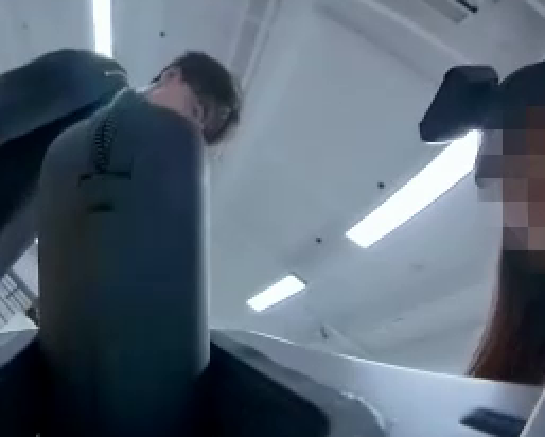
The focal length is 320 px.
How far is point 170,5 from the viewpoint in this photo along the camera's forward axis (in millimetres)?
2405

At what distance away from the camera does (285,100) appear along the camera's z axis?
2.636 m

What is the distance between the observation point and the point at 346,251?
130.61 inches

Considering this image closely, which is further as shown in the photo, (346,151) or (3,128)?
(346,151)

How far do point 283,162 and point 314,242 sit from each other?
0.922 m

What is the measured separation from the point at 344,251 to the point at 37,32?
456.7 centimetres

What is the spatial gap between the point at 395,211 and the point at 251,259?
6.960 feet

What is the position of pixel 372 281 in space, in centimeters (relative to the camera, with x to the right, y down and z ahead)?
(97.9, 60.3, 336.4)

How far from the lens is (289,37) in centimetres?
229.1

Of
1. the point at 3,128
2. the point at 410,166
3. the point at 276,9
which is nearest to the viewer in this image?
the point at 3,128

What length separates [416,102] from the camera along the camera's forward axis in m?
2.315

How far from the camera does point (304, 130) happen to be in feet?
9.001

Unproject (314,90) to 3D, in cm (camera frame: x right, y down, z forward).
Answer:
(37.1, -97.0, 250.8)

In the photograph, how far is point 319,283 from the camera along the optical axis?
3.739 metres

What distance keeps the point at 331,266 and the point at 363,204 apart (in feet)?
2.671

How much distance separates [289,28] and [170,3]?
3.691ft

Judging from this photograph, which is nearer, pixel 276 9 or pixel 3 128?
pixel 3 128

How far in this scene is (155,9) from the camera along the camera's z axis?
247.5 centimetres

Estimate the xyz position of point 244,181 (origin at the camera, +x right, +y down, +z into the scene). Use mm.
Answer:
(-265, -372, 3305)

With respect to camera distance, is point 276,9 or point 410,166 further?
point 410,166

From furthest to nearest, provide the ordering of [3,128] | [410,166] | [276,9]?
[410,166]
[276,9]
[3,128]

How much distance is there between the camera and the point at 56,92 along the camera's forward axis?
1.327 ft

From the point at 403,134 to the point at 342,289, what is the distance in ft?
5.810
